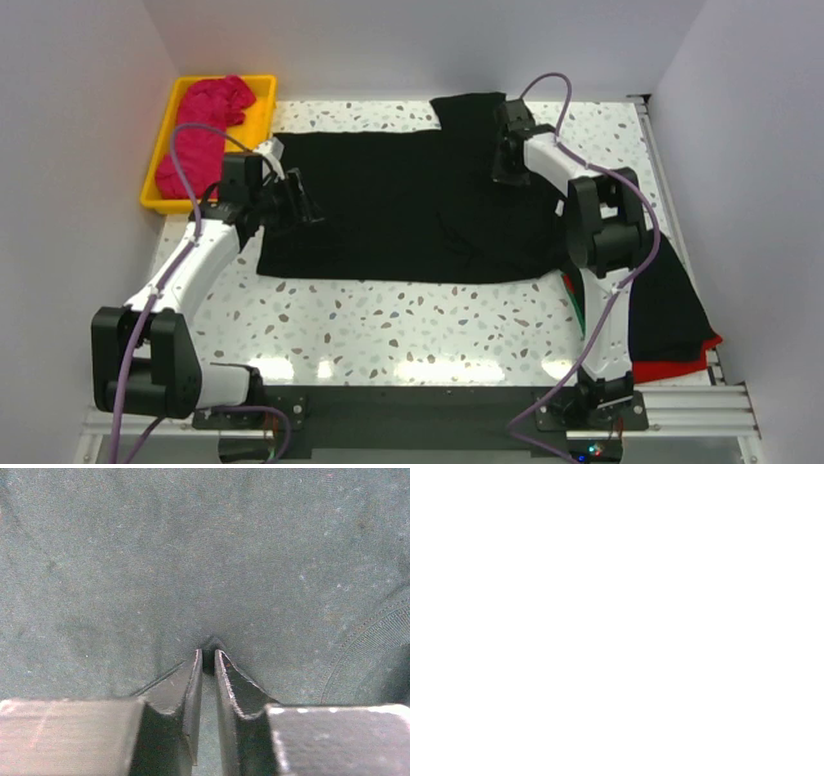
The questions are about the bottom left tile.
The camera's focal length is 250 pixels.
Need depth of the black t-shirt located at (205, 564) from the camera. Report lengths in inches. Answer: Around 5.2 in.
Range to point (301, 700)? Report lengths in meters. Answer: Around 0.162 m.
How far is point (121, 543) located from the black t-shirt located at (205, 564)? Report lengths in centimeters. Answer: Around 4.4 cm.
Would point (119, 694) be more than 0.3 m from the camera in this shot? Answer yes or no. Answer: No.
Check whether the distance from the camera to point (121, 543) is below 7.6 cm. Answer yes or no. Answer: No.
